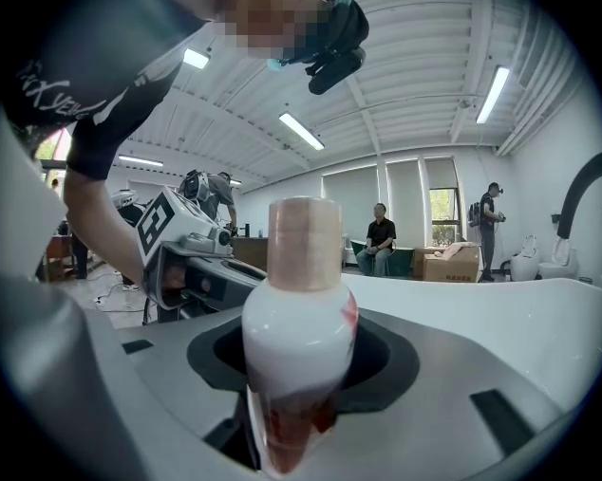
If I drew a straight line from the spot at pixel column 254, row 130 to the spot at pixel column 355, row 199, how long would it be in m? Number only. 2.95
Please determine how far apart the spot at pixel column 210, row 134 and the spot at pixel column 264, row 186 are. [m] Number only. 2.98
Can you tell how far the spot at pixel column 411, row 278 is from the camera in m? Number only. 2.27
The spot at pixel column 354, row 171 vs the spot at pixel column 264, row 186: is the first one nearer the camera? yes
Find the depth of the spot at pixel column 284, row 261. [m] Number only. 0.07
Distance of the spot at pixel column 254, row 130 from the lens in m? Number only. 2.49
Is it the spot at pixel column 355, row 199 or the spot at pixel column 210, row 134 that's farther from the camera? spot at pixel column 355, row 199
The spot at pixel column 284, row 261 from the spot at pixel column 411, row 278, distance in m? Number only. 3.12
